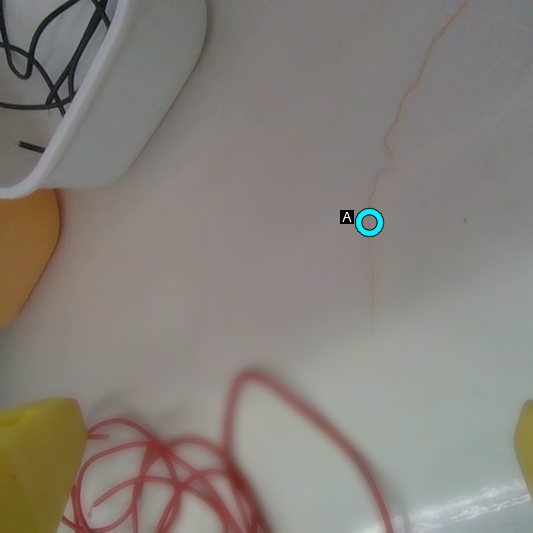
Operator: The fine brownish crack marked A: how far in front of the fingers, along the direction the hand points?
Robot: 4.7 in
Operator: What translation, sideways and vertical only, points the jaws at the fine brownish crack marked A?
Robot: Right by 1.2 in, up by 0.0 in
